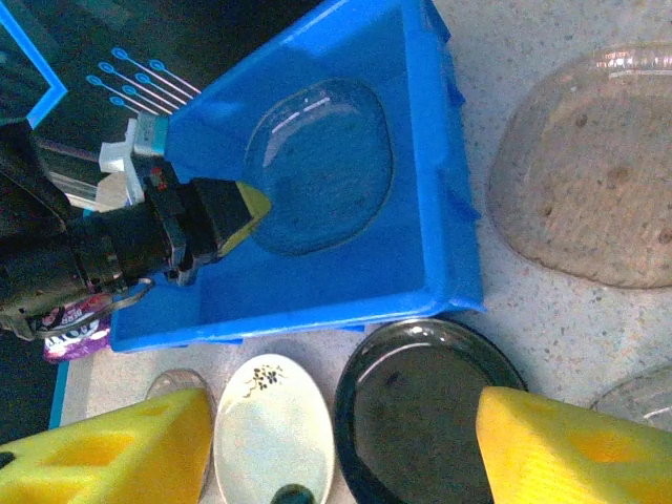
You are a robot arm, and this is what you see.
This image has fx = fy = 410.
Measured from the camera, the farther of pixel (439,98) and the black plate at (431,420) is the black plate at (431,420).
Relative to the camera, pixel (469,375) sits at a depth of 0.27m.
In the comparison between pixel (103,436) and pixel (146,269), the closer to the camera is pixel (103,436).
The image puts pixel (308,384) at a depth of 0.35m.
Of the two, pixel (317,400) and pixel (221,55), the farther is pixel (221,55).
